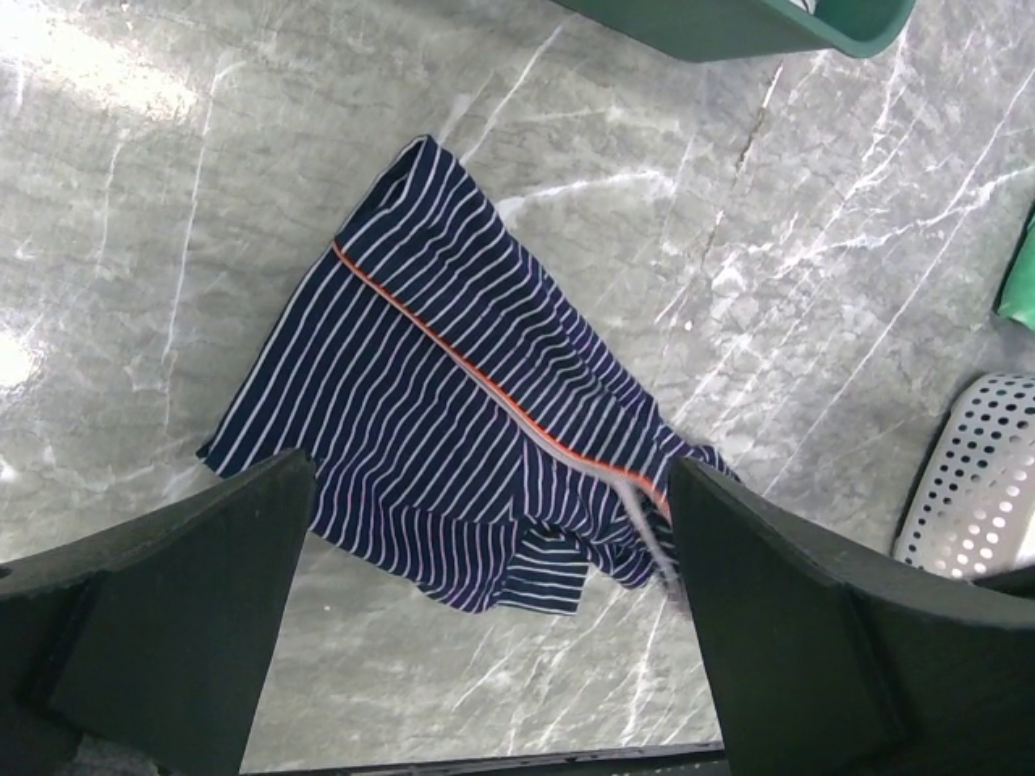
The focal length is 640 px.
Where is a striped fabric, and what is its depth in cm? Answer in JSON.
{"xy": [476, 432], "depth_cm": 26.3}
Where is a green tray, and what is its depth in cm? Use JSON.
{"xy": [696, 31], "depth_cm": 23.5}
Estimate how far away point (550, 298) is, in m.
0.264
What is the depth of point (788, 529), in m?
0.098
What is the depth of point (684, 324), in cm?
32.5
